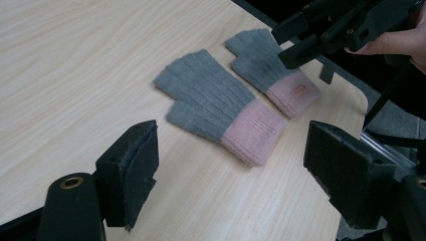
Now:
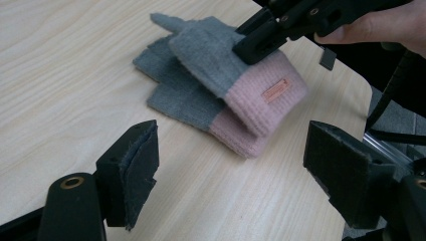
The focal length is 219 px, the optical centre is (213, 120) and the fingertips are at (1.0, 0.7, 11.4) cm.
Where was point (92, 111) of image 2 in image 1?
[120, 126]
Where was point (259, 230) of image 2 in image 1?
[264, 228]
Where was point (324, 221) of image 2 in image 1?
[320, 221]
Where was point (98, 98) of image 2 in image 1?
[125, 114]
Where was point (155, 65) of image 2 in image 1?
[172, 84]
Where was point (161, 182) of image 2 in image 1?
[179, 187]
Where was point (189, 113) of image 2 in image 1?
[203, 127]
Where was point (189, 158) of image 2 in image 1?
[203, 166]
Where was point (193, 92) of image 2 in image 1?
[206, 108]
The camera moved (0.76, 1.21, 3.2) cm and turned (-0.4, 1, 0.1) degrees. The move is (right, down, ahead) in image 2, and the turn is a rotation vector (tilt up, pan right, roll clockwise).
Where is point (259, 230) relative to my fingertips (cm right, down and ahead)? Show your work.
Same point in image 1: (264, 228)
Lens distortion: small
With the camera's turn undone = (264, 228) rotated by (0.4, -1, -0.1) degrees = (260, 226)
Disparity in y = 226 - 230 = -4 px, too small to triangulate
Estimated depth: about 18.5 cm
Right of the camera: about 4.0 cm
Down from the camera: about 9.4 cm
Offset = (right, down, depth) - fingertips = (4.0, 9.4, 18.5) - (1.0, 0.7, 11.4) = (3.0, 8.7, 7.1) cm
Is that point where the fingertips would close? no
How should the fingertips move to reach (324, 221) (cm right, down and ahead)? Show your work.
Same point in image 1: (320, 221)
Lens distortion: small
With the camera's turn undone = (320, 221) rotated by (0.4, -1, -0.1) degrees = (315, 218)
Disparity in x = 315 - 324 = -9 px, too small to triangulate
Estimated depth: about 20.7 cm
Right of the camera = (x - centre x) * depth / focal length = (324 - 213) * 20.7 / 219 = 10.5 cm
Down from the camera = (y - centre y) * depth / focal length = (221 - 120) * 20.7 / 219 = 9.5 cm
Offset = (right, down, depth) - fingertips = (10.5, 9.5, 20.7) - (1.0, 0.7, 11.4) = (9.5, 8.8, 9.3) cm
Is that point where the fingertips would close? no
